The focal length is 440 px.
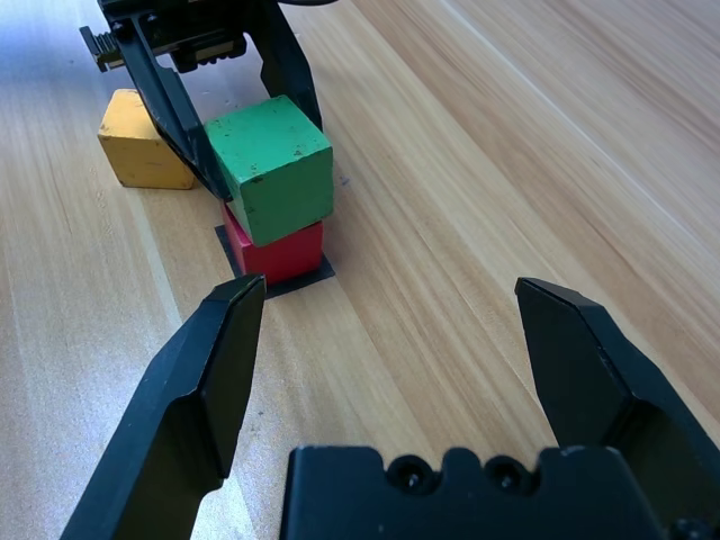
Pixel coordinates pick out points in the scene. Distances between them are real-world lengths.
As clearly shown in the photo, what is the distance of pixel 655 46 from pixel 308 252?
0.407m

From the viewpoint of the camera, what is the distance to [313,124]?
0.181m

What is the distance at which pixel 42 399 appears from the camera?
0.190 m

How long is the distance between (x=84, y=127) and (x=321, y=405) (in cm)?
23.1

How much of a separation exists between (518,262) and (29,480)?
254mm

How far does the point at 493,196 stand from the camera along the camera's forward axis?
0.934 feet

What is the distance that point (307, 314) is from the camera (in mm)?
226

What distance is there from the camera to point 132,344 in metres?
0.207

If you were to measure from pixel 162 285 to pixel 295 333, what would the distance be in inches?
2.87

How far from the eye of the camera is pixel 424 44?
0.371 metres

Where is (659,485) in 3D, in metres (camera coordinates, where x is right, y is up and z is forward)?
(0.053, -0.037, 0.075)

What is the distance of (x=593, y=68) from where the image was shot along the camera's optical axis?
37.8cm

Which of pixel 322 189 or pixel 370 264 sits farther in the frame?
pixel 370 264

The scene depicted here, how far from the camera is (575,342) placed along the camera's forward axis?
0.320 ft

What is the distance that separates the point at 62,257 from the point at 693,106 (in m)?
0.470

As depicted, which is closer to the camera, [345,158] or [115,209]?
[115,209]

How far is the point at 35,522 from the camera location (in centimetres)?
16.6

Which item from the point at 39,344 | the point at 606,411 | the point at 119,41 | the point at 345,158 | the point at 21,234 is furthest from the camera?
the point at 345,158

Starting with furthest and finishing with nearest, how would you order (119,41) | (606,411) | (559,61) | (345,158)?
(559,61) → (345,158) → (119,41) → (606,411)

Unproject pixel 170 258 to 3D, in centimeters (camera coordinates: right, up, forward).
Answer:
(-9.7, 0.6, 23.5)

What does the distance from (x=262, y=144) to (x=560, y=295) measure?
12.2 centimetres

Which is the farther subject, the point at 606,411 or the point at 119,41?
the point at 119,41

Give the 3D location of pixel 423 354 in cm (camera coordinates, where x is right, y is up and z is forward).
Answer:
(3.5, -4.3, 22.1)
